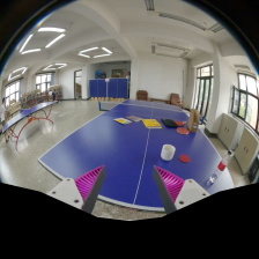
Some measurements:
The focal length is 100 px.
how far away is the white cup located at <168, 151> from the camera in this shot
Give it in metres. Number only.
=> 0.62
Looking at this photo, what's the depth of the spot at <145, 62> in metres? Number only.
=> 5.54
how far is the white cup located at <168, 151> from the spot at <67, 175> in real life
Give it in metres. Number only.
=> 0.66
